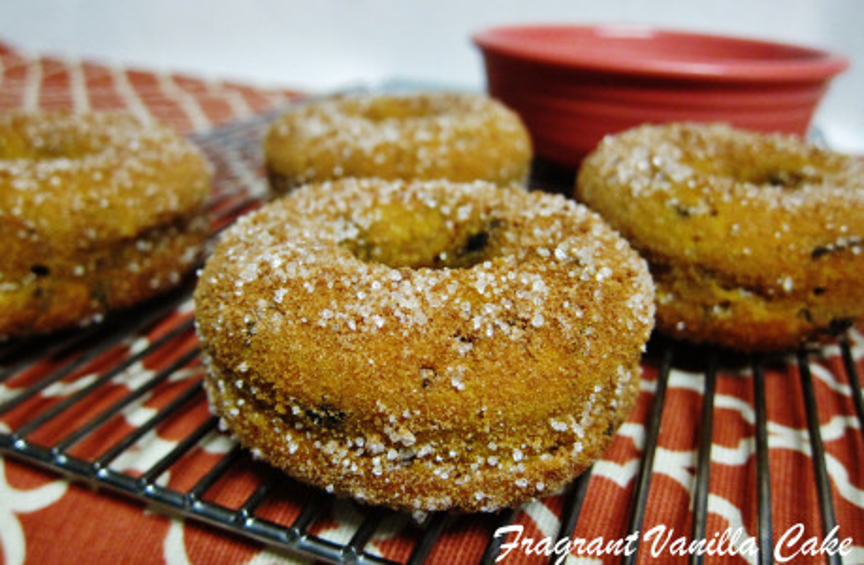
point column 166, row 198 distance to camera: 0.249 metres
point column 422, row 228 depth: 0.232 metres
relative depth point column 55, row 270 wrt the doughnut @ column 422, row 338: 0.045 metres
the red bowl rim @ column 657, row 66 camera depth: 0.290 metres
the red ceramic bowl @ column 646, row 80 depth from viewpoint: 0.293 metres
